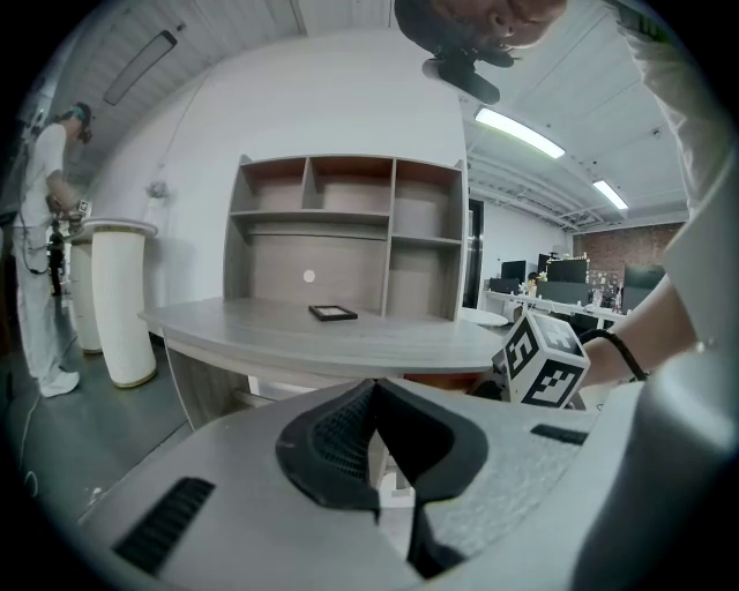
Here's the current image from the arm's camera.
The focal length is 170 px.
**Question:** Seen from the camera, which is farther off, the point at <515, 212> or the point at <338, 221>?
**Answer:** the point at <515, 212>

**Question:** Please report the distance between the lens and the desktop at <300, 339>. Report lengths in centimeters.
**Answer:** 32.6 cm

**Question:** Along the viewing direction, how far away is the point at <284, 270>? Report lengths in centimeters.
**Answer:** 68.1 cm

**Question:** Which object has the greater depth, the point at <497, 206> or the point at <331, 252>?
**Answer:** the point at <497, 206>

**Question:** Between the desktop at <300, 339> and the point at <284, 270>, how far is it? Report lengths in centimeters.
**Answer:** 45.9 cm

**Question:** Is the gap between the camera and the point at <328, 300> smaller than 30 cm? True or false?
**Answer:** false

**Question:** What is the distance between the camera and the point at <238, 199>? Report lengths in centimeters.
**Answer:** 55.3 cm

